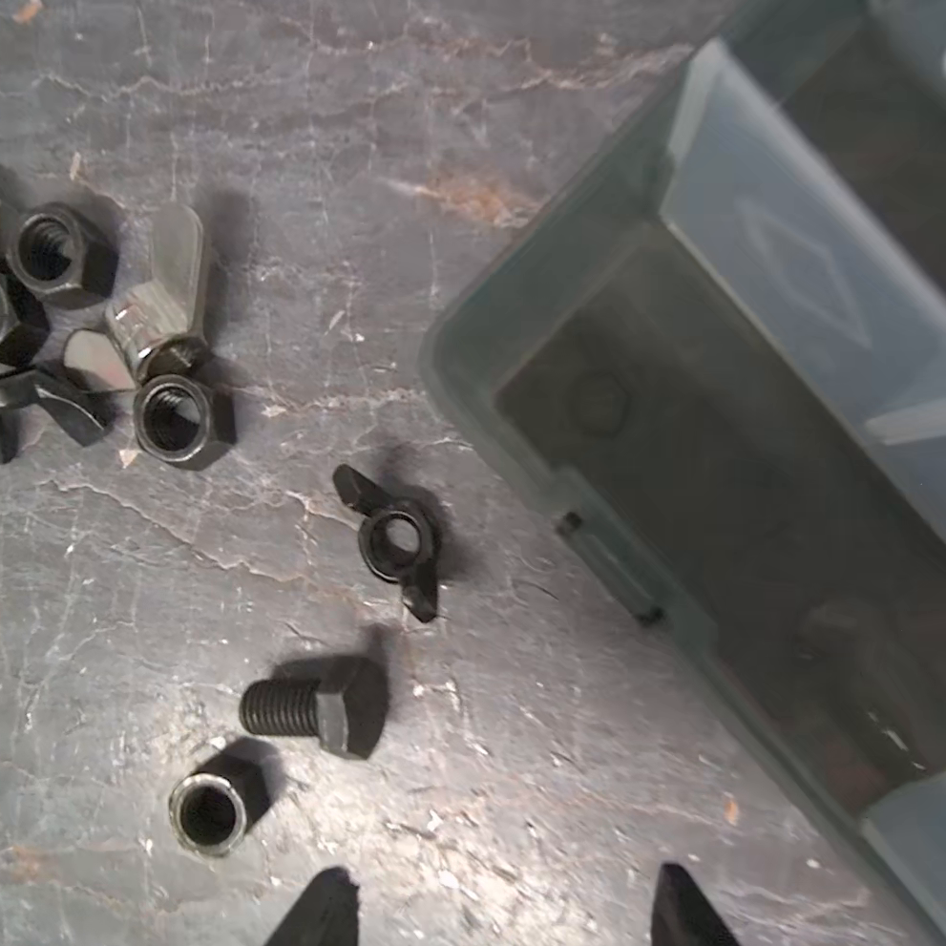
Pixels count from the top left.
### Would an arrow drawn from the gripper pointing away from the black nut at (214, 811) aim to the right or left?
right

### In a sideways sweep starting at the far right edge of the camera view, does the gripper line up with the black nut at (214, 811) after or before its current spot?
after

